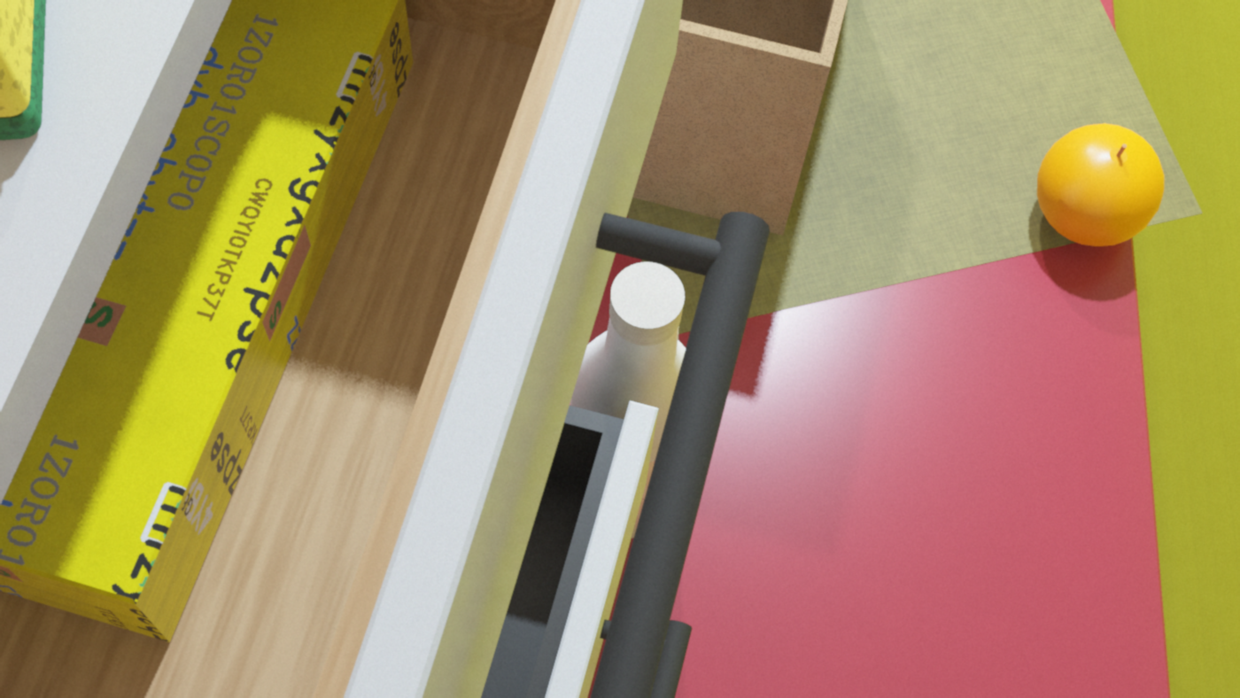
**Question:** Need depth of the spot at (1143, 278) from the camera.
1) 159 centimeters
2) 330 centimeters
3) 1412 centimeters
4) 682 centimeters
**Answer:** 1)

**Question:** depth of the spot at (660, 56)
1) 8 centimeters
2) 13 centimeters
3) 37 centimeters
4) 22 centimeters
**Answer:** 3)

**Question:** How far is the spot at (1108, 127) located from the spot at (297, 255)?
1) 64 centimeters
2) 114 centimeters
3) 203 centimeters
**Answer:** 1)

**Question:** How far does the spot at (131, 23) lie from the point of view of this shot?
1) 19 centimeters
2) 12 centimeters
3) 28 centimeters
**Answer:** 3)

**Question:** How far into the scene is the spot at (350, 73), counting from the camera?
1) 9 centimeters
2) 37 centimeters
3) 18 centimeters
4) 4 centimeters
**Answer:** 2)

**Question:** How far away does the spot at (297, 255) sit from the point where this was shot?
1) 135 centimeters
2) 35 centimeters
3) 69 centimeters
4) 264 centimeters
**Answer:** 2)

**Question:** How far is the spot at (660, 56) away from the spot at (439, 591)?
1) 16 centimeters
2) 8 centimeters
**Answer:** 1)

